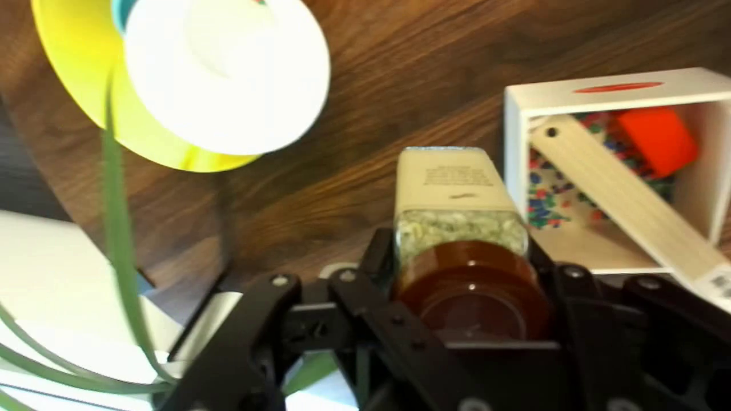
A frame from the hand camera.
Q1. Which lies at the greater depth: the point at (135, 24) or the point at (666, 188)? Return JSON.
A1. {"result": "point at (666, 188)"}

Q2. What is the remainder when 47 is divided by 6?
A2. The remainder is 5

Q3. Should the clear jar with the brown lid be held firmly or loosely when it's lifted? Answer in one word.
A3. Firmly

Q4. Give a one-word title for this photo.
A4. Gripping

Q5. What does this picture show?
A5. A black gripper is at a brown-lidded jar of dried green flakes over a dark wooden table, with a white dish on a yellow plate on one side and an open white box of small colorful pieces on the other.

